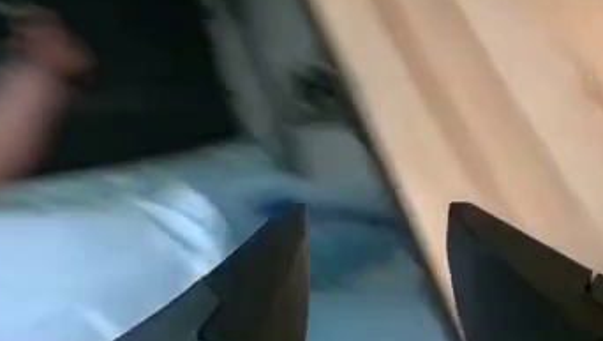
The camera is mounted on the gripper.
Distance of the spot at pixel [547, 188] from the lens in centimetres?
about 30.9 cm
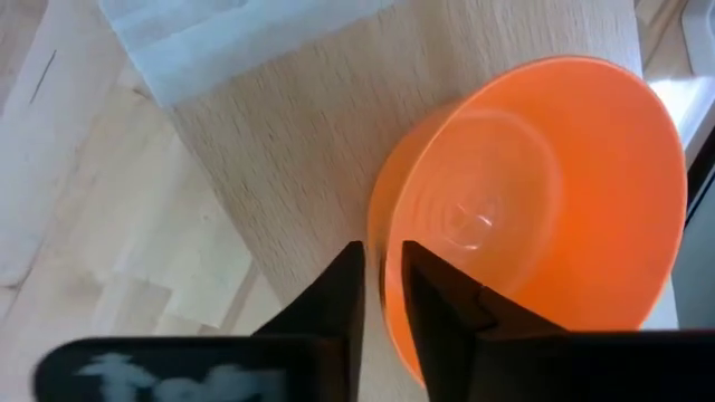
Distance of the spot at pixel [158, 55] from the lens in centimetres?
about 11.1 cm
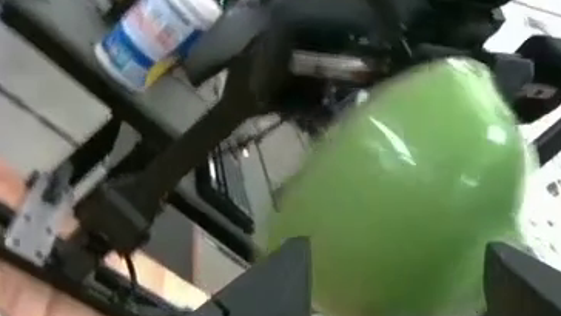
Distance of the spot at pixel [162, 270] from the lens in centimetres?
about 87.3 cm
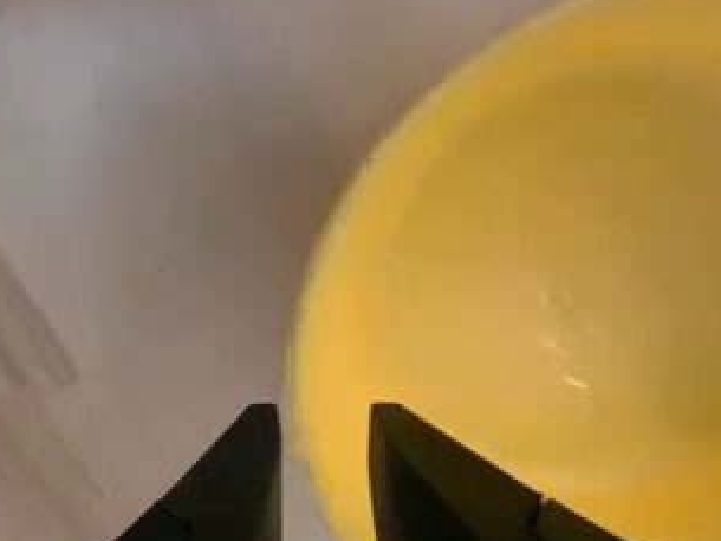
Distance of the spot at pixel [102, 235] from the lens in centimetres?
about 15.9 cm
